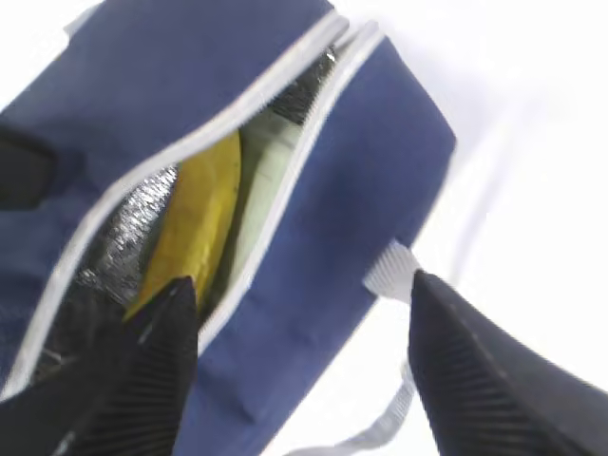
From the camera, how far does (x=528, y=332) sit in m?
0.312

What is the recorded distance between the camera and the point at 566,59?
1.072 feet

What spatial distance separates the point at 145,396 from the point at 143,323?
0.014 metres

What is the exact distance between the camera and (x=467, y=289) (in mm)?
324

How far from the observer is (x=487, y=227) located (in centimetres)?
32.4

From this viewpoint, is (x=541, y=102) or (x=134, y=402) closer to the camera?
(x=134, y=402)

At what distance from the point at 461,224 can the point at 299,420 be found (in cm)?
18.5

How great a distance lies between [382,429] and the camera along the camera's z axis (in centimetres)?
33.0

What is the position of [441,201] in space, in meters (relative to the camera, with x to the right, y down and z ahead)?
(0.097, -0.007, 0.335)

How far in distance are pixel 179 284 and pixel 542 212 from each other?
0.280m

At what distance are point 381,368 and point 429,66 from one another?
0.740ft

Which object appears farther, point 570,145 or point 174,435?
point 570,145

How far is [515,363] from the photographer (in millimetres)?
79

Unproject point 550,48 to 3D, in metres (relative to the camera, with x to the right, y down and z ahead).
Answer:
(0.172, -0.114, 0.330)

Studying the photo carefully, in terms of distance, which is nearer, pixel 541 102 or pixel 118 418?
pixel 118 418

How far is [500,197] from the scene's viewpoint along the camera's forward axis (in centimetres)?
32.4

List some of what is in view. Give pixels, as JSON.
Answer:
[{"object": "banana", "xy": [195, 223]}, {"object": "lunch box", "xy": [270, 166]}, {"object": "grey strap", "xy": [389, 270]}]

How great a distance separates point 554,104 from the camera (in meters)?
0.326
